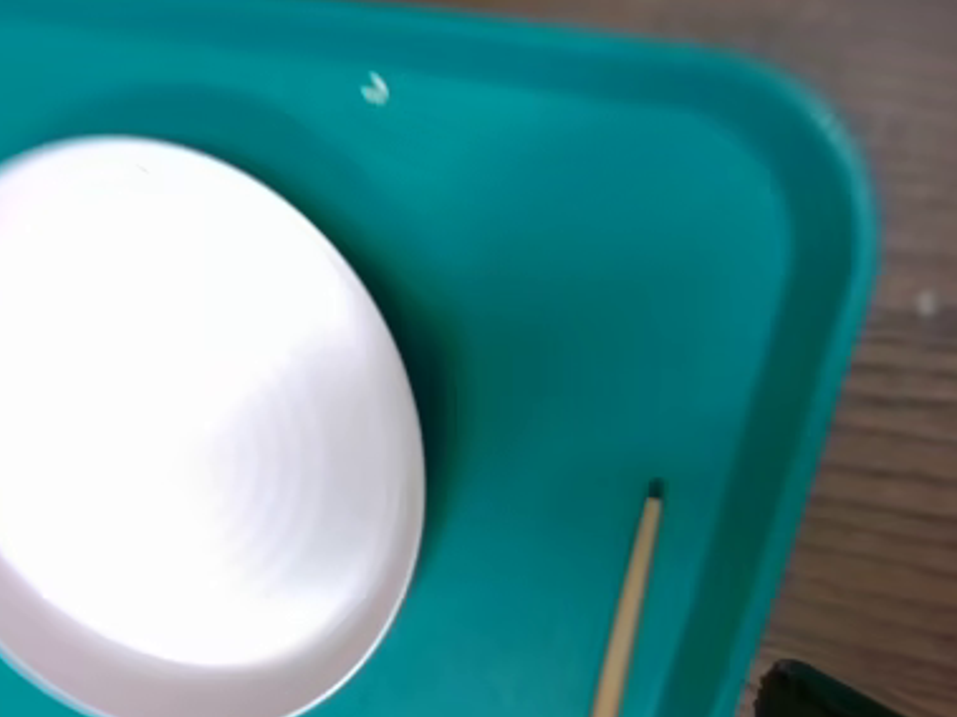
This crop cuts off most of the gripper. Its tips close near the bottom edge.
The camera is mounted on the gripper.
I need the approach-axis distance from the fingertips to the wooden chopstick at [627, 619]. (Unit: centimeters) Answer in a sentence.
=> The approach depth from the fingertips to the wooden chopstick at [627, 619] is about 11.3 centimeters.
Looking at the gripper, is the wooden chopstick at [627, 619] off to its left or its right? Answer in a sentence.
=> The wooden chopstick at [627, 619] lies to the gripper's right.
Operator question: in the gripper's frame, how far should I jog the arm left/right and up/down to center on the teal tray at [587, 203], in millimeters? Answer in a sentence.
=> To center the teal tray at [587, 203] on the tool axis, the gripper moves 58 millimeters to the right and 30 millimeters up.
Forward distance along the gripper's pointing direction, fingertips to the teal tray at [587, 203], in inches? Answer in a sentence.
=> The fingertips would come level with the teal tray at [587, 203] after a forward move of 5.7 inches.
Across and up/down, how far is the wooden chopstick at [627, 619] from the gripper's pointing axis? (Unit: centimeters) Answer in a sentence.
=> Aligning the claw with the wooden chopstick at [627, 619] in gripper coordinates takes 7.5 centimeters to the right and 8.0 centimeters down.
